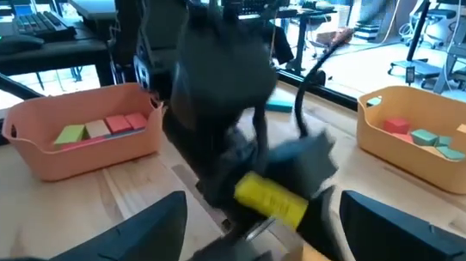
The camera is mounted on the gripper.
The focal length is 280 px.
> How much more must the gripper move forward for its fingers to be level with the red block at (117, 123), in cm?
The red block at (117, 123) is 36.4 cm ahead.
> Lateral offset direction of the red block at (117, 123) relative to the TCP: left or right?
Pretty sure it's left.
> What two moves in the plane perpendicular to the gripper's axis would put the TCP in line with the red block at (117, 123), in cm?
Move 21.9 cm to the left and 6.1 cm down.
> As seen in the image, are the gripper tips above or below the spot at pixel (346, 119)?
The gripper tips appear below the spot at pixel (346, 119) in the image.
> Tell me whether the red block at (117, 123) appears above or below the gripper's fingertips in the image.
The red block at (117, 123) appears above the gripper's fingertips in the image.
